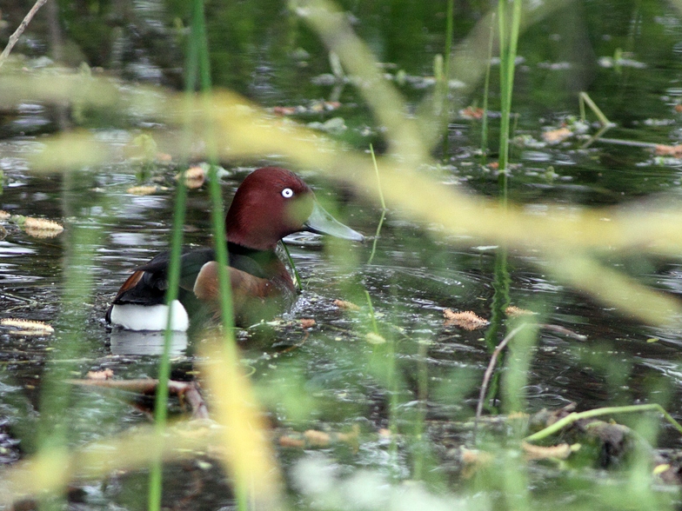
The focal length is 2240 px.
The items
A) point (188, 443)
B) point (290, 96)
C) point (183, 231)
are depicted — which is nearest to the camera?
point (188, 443)

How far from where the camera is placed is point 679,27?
97.2 ft

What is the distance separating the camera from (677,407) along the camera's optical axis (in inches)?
327

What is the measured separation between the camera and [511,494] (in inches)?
260

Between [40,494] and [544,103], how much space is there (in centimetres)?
1491

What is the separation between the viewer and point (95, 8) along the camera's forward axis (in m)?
29.0

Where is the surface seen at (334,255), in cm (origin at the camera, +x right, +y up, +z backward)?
(-4, 0, -1254)

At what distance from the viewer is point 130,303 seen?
965 cm

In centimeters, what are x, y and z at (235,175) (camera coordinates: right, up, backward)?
(-74, 56, -1571)

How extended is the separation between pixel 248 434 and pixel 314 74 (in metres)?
16.0

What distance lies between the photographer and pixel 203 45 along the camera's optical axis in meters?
3.87

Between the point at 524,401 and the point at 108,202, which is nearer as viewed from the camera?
the point at 524,401

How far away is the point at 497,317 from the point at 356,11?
60.3 feet

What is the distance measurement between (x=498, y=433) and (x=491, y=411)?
432 mm

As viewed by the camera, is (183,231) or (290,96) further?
(290,96)

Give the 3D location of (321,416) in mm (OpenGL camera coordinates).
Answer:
(-69, -570, -7930)

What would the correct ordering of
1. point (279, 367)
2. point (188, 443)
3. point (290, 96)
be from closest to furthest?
point (188, 443) → point (279, 367) → point (290, 96)

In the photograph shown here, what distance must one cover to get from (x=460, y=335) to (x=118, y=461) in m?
3.09

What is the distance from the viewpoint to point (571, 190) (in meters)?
15.5

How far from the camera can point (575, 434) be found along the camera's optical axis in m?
7.42

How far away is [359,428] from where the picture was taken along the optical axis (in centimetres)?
766

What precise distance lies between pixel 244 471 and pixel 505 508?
2103 mm
